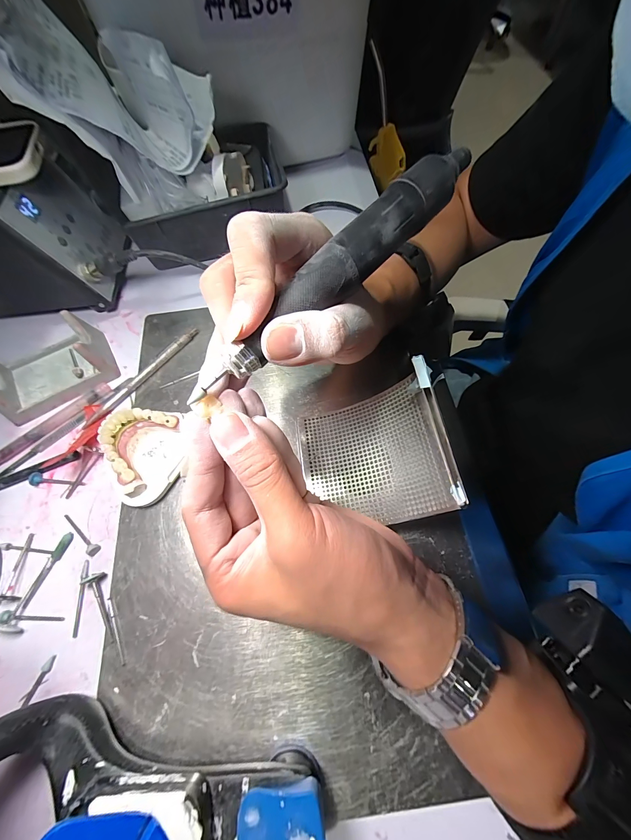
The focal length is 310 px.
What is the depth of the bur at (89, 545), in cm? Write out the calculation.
Opposite edges: (64, 516), (100, 550)
True size ≈ 3.9 cm
Size in the image = sqrt((100 - 64)^2 + (550 - 516)^2) = 50 px
Distance from the camera = focal length * true size / size in the image = 310 * 3.9 / 50 = 24.2 cm
